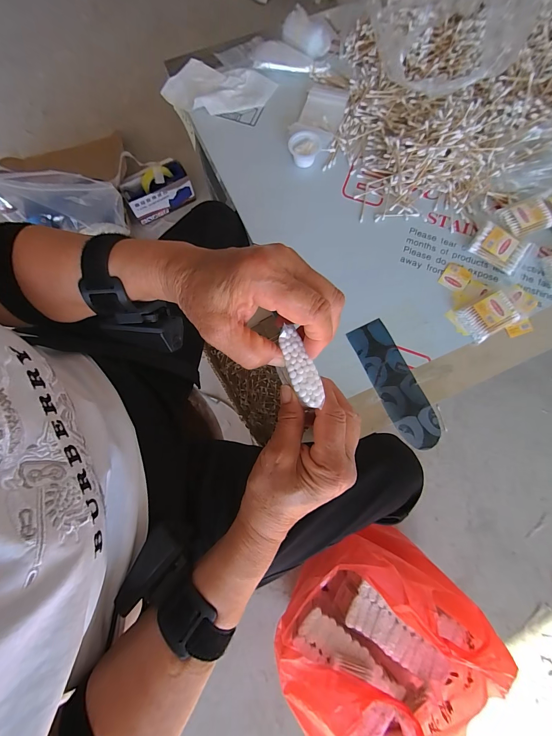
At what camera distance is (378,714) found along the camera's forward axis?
0.529 meters

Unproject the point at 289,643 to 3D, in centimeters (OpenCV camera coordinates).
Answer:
(2.3, 46.0, 51.2)

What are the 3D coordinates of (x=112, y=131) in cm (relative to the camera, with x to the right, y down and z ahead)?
(-59.2, -85.4, 110.8)

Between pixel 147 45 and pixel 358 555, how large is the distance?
6.036 ft

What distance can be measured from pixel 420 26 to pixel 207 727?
1448mm

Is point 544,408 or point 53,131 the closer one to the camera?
point 544,408

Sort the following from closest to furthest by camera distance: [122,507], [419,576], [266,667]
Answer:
1. [122,507]
2. [419,576]
3. [266,667]

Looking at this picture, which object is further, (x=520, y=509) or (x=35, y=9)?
(x=35, y=9)

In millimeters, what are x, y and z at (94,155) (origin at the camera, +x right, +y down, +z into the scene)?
(-664, -774, 1118)

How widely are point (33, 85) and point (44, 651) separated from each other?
71.60 inches

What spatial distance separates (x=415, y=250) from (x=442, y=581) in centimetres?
57.8

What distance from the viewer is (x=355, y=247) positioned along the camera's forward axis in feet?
1.617

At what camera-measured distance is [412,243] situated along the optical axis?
493 millimetres

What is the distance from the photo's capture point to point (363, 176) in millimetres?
521

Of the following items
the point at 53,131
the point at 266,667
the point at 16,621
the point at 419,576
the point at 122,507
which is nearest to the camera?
the point at 16,621

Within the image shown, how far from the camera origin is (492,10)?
0.492 meters

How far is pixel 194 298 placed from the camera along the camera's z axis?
0.196 metres

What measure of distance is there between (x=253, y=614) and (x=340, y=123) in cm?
107.3

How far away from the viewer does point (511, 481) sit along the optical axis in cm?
84.0

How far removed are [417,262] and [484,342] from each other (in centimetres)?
15.9

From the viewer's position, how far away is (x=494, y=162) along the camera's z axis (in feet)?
1.644

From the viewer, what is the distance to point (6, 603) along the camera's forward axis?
0.423ft

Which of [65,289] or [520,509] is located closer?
[65,289]
